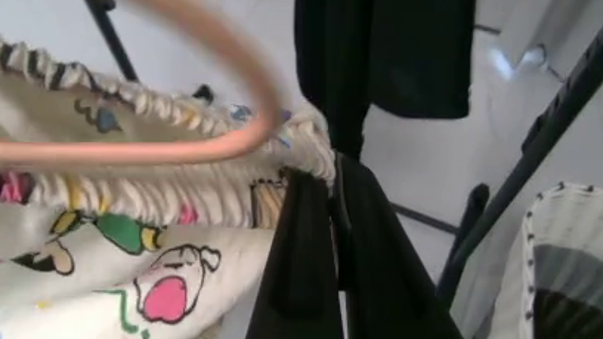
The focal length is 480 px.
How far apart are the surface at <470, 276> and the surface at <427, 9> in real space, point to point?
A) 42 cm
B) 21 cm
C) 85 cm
C
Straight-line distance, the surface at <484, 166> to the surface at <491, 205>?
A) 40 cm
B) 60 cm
A
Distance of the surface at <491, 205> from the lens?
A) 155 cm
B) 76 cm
B
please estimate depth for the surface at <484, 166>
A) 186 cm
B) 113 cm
B
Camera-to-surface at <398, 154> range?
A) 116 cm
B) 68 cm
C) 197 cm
A
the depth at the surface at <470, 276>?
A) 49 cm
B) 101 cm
B
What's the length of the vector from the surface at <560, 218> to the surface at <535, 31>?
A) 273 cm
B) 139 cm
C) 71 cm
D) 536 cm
C
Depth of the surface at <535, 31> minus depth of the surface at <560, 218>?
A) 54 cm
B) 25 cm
A
